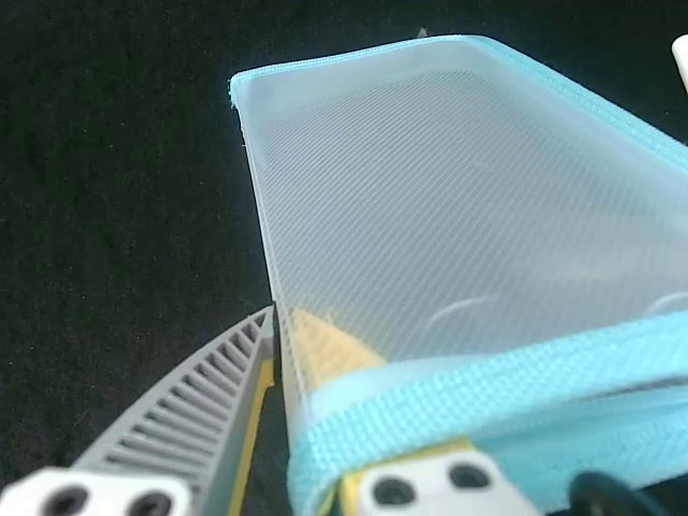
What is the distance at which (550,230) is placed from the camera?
0.681ft

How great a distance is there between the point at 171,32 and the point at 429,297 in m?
0.201

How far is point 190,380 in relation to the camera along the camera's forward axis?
0.344ft

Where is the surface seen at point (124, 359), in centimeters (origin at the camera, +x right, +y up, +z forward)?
(-10.9, -5.7, 25.7)

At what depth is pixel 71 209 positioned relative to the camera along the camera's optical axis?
0.843ft

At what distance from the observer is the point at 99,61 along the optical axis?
0.864 feet

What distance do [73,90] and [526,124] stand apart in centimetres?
23.2

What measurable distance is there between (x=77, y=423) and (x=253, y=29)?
231mm

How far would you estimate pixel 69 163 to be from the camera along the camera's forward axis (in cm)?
25.7

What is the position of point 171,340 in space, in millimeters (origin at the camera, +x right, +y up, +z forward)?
(-85, -47, 257)

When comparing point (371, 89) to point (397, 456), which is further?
point (371, 89)

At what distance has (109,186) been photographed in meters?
0.256

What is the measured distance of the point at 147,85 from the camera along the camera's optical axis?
261 millimetres

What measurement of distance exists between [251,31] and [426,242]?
15.7cm

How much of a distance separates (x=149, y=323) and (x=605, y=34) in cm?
29.3

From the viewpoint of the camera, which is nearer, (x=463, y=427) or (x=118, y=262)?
(x=463, y=427)

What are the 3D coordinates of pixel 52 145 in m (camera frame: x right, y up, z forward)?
(-0.148, 0.056, 0.259)

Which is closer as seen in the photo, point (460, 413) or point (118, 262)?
point (460, 413)

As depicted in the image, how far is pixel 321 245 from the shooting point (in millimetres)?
209

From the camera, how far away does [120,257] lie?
25.6 centimetres

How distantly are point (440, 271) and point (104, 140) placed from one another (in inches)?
7.28
